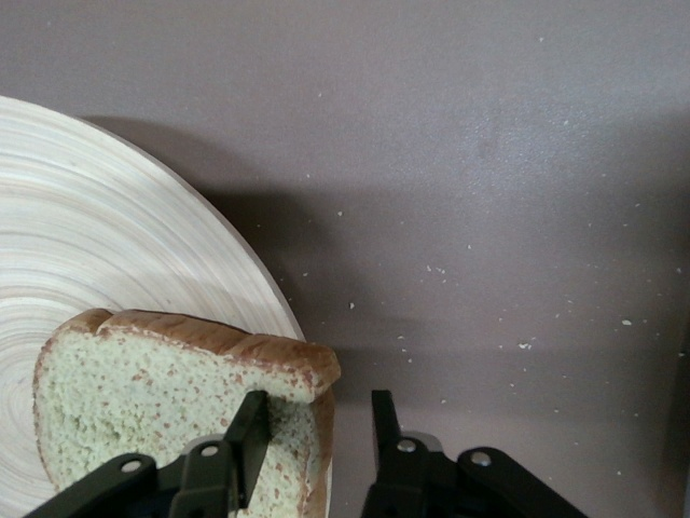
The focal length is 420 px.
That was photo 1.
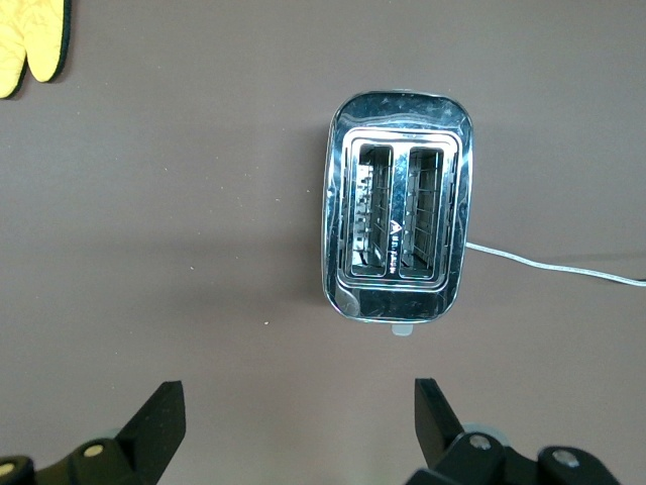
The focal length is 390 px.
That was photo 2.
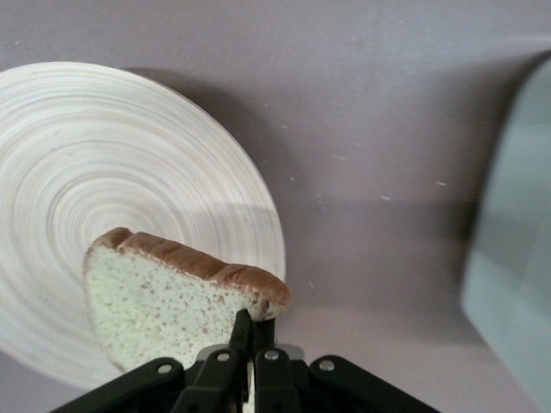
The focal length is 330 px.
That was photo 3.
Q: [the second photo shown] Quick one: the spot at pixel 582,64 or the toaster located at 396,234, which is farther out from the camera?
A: The spot at pixel 582,64.
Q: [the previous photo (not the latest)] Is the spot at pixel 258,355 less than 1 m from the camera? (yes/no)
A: Yes.
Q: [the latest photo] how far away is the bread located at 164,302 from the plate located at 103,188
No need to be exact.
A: 0.16 m.
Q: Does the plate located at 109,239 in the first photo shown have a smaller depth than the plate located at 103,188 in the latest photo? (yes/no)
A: Yes.
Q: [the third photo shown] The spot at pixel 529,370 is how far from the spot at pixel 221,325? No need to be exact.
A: 0.20 m.
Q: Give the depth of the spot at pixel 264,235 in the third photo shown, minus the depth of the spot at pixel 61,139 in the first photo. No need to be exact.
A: 0.12 m.
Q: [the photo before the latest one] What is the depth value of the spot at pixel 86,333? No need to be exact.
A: 0.63 m.
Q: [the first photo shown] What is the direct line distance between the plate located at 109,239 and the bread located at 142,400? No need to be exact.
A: 0.07 m.
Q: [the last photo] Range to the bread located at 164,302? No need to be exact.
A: 0.17 m.
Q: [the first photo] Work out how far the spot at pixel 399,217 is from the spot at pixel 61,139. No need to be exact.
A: 0.14 m.
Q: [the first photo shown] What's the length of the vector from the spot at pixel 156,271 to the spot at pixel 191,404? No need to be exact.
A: 0.06 m.
